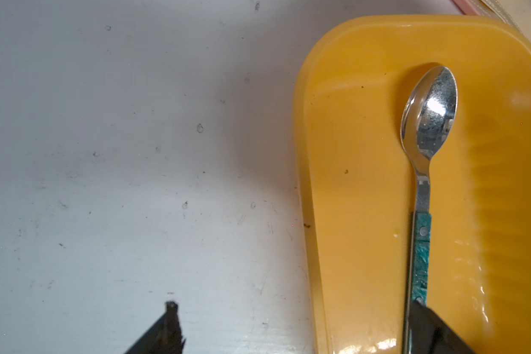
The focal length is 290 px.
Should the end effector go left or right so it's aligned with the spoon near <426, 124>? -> right
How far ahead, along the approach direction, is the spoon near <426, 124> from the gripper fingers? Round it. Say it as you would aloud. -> thirteen centimetres
